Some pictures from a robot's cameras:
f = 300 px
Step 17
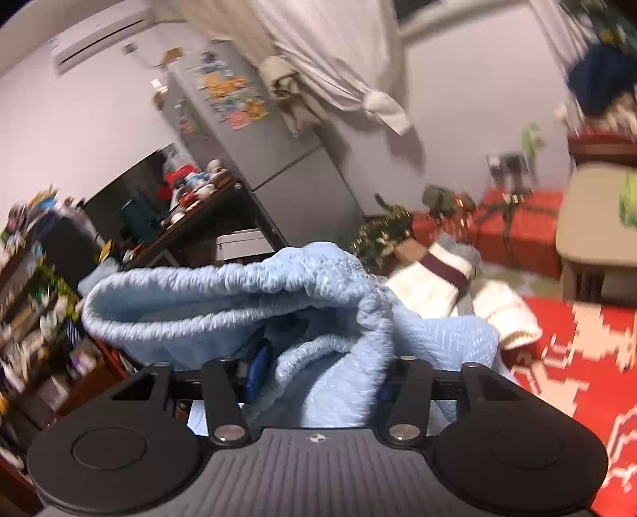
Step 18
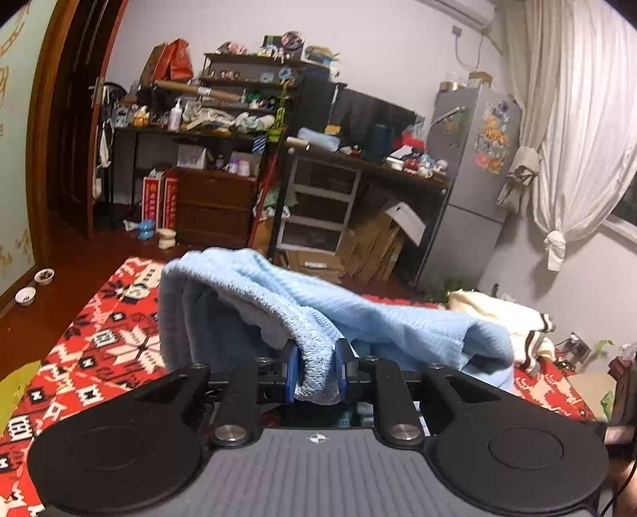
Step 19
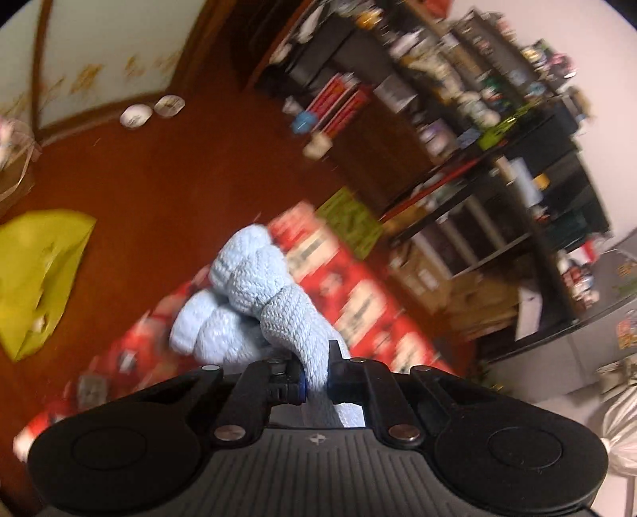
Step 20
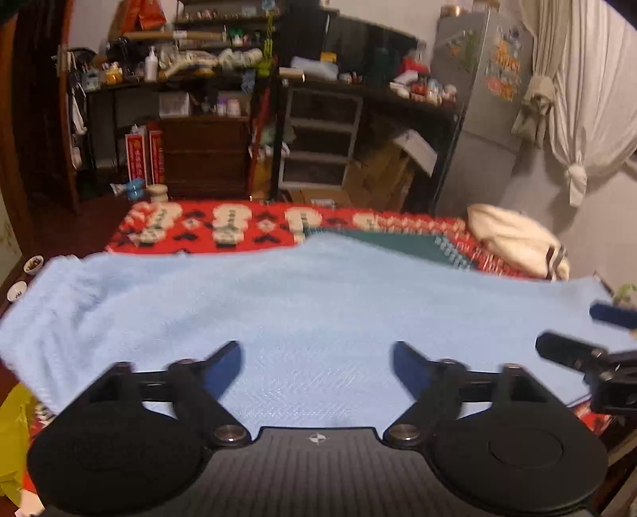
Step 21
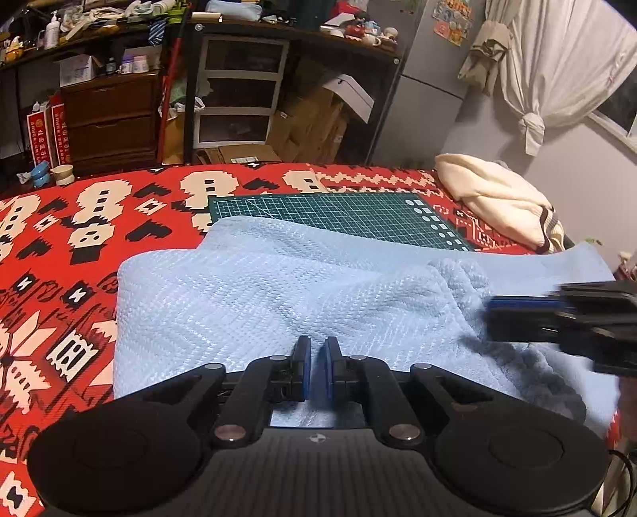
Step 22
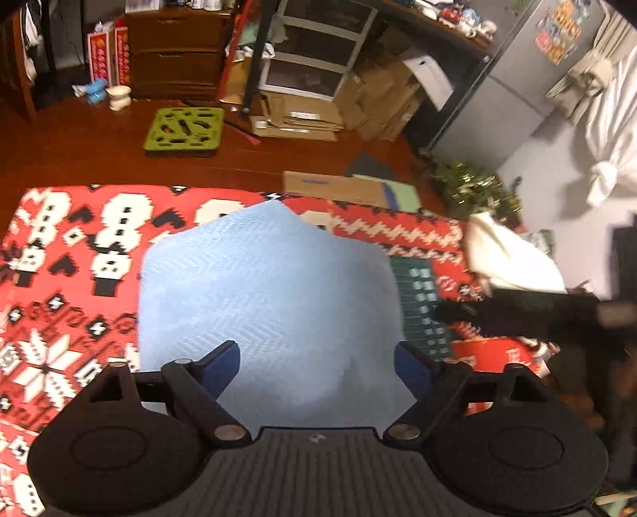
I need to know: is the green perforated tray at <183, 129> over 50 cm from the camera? yes
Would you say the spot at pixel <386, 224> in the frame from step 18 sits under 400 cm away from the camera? yes
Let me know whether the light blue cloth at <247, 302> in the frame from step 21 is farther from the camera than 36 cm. no
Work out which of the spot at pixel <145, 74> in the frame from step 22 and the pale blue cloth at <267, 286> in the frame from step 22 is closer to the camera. Of the spot at pixel <145, 74> in the frame from step 22 and the pale blue cloth at <267, 286> in the frame from step 22, the lower depth value goes to the pale blue cloth at <267, 286> in the frame from step 22.
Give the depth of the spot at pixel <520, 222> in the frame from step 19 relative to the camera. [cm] The spot at pixel <520, 222> in the frame from step 19 sits 136 cm from the camera.
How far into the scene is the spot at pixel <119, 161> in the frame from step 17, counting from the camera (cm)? The z-distance from the camera to the spot at pixel <119, 161> in the frame from step 17 is 132 cm.
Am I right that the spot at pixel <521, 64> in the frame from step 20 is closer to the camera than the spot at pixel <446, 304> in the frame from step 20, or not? no
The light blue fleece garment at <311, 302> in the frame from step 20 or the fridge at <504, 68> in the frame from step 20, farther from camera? Between the fridge at <504, 68> in the frame from step 20 and the light blue fleece garment at <311, 302> in the frame from step 20, the one that lies farther from the camera is the fridge.
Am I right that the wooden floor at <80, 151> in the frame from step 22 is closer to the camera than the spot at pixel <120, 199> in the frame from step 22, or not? no
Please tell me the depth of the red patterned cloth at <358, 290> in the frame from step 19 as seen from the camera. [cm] The z-distance from the camera to the red patterned cloth at <358, 290> in the frame from step 19 is 49 cm.
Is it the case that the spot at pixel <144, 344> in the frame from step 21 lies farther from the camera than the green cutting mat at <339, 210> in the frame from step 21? no
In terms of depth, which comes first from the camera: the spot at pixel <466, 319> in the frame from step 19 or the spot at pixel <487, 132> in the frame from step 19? Checking the spot at pixel <466, 319> in the frame from step 19 against the spot at pixel <487, 132> in the frame from step 19, the one with less depth is the spot at pixel <487, 132> in the frame from step 19.
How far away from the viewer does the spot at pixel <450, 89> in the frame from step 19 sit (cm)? Measured from the camera, the spot at pixel <450, 89> in the frame from step 19 is 106 cm away.
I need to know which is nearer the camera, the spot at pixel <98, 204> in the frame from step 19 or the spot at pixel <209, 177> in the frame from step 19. In the depth comparison of the spot at pixel <98, 204> in the frame from step 19 and the spot at pixel <209, 177> in the frame from step 19, the closer one is the spot at pixel <98, 204> in the frame from step 19.
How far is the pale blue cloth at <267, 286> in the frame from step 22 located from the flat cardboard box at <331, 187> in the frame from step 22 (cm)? The estimated distance from the flat cardboard box at <331, 187> in the frame from step 22 to the pale blue cloth at <267, 286> in the frame from step 22 is 99 cm.
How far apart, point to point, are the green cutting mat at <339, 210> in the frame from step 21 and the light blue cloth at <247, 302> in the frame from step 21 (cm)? The distance separating the green cutting mat at <339, 210> in the frame from step 21 and the light blue cloth at <247, 302> in the frame from step 21 is roughly 21 cm.
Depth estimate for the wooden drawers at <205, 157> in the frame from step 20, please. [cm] The wooden drawers at <205, 157> in the frame from step 20 has a depth from the camera of 142 cm.
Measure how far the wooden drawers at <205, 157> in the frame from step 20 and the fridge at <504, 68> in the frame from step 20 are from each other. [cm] The real-world distance between the wooden drawers at <205, 157> in the frame from step 20 and the fridge at <504, 68> in the frame from step 20 is approximately 169 cm.
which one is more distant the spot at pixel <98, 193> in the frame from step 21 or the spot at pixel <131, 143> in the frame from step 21 Of the spot at pixel <98, 193> in the frame from step 21 and the spot at pixel <131, 143> in the frame from step 21, the one sitting further away is the spot at pixel <131, 143> in the frame from step 21.
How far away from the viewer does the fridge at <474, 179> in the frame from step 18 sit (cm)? The fridge at <474, 179> in the frame from step 18 is at a depth of 152 cm.
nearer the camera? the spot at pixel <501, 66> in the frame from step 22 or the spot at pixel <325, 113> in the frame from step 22 Of the spot at pixel <501, 66> in the frame from step 22 and the spot at pixel <325, 113> in the frame from step 22, nearest the camera position is the spot at pixel <501, 66> in the frame from step 22.
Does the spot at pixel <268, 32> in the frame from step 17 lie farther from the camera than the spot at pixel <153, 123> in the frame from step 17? no
